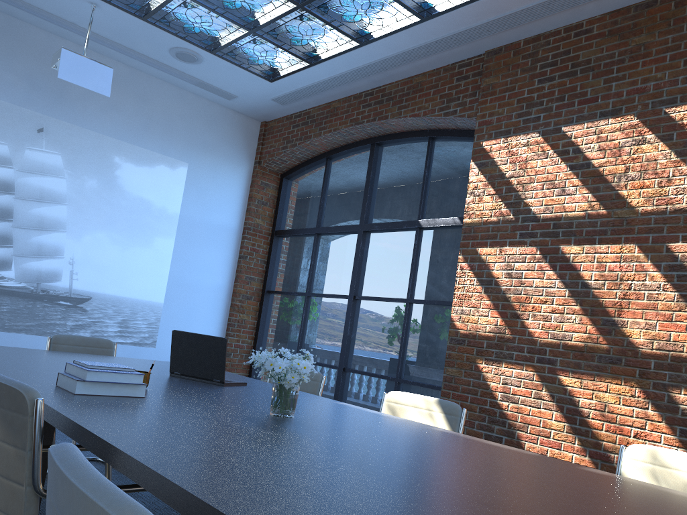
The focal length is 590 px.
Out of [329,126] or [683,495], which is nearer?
[683,495]

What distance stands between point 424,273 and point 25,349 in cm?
376

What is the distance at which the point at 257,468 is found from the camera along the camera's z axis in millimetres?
1557

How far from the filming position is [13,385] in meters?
1.66

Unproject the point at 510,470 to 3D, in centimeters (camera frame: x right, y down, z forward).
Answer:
(59, 67, 209)

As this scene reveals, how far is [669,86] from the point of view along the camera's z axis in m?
4.18

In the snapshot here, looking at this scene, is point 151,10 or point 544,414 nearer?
point 544,414

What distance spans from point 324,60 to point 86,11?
7.81 ft

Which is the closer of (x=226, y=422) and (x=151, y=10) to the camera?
(x=226, y=422)

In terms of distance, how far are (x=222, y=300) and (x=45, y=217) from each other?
2384 mm

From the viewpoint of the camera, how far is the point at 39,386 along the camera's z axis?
7.92ft

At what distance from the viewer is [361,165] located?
7.25 metres

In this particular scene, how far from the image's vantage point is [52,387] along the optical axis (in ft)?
8.03

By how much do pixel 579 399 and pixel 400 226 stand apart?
2.85 metres

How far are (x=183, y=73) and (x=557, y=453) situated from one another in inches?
224

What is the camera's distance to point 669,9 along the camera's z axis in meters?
4.28

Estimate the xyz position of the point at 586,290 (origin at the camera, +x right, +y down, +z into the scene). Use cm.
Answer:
(179, 7, 436)

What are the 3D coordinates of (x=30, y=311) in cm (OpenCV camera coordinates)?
(-336, 32, 637)

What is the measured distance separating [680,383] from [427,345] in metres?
2.56

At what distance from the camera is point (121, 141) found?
6.98 meters

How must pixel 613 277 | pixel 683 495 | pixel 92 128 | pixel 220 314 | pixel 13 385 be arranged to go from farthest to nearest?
1. pixel 220 314
2. pixel 92 128
3. pixel 613 277
4. pixel 683 495
5. pixel 13 385

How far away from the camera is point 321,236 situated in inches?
299

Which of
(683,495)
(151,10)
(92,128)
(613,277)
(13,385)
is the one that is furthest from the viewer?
(92,128)
